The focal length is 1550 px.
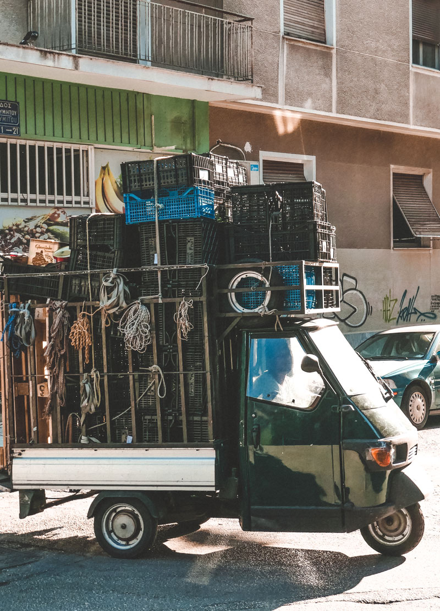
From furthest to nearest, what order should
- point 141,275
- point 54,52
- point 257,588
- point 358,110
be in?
point 358,110, point 54,52, point 141,275, point 257,588

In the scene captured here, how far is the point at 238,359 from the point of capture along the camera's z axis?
1117 cm

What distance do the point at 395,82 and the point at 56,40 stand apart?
10.8m

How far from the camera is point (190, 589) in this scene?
992cm

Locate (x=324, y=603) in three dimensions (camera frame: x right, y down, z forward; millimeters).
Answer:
(634, 1805, 9367)

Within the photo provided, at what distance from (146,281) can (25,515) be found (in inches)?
78.9

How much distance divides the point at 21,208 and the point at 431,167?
49.2ft

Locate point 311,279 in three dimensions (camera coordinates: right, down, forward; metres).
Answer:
(0.70, -0.20, 11.77)

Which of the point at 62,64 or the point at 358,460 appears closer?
the point at 358,460

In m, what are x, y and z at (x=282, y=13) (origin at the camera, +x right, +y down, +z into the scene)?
(1.22, -5.73, 30.34)

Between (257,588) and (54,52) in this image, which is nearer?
(257,588)

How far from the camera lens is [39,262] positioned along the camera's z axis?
46.9 ft

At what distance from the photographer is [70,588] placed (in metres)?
10.1

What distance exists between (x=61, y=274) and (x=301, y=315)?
197 cm

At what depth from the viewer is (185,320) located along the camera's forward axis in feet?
37.1

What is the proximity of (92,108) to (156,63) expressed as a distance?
1.96 m

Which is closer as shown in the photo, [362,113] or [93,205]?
[93,205]

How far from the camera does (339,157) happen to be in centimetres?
3300

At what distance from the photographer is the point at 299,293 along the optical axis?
36.5 feet

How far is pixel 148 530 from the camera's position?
36.6ft

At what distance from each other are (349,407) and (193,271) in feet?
5.87

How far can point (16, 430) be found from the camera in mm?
12242

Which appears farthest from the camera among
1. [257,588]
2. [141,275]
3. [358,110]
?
[358,110]
